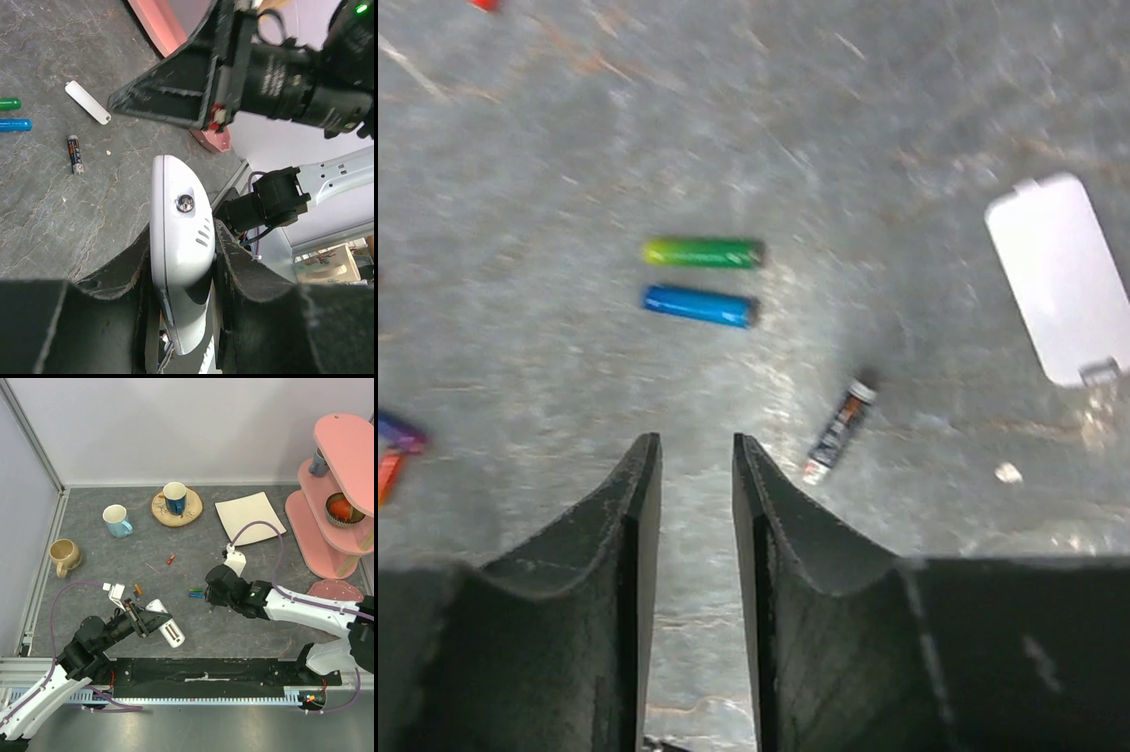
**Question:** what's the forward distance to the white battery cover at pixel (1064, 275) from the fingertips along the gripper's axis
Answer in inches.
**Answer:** 2.2

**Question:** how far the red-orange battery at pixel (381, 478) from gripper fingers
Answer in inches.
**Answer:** 9.5

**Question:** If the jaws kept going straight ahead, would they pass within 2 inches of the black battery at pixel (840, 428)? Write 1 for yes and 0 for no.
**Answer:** 0

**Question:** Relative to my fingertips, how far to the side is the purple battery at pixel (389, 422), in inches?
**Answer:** left: 6.2

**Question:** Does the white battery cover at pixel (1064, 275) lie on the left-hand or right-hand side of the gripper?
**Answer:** right

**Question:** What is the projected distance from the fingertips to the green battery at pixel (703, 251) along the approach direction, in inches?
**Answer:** 3.8

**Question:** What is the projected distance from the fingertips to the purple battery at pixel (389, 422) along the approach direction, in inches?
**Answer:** 4.0

